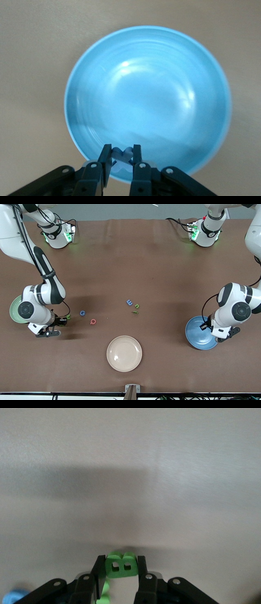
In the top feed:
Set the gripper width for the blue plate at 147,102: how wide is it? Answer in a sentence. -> I'd estimate 198 mm.
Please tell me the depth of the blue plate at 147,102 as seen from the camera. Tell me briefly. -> 211 mm from the camera.
